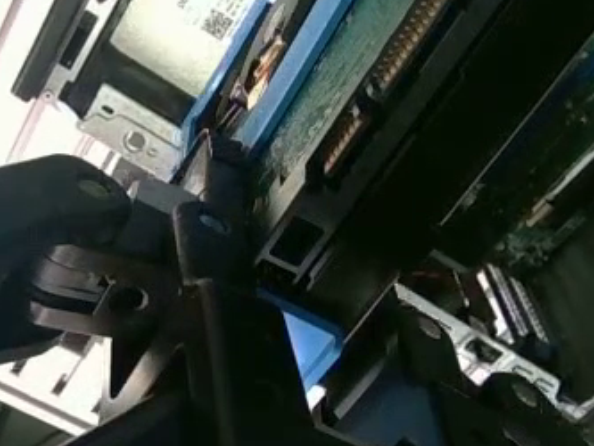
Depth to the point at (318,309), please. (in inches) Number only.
5.0
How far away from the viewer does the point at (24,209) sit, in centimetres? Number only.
9.5
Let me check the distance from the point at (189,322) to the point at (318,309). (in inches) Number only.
1.5
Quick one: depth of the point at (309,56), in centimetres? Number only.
13.9
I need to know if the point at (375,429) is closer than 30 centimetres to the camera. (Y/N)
Y
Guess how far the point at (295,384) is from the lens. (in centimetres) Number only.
8.7
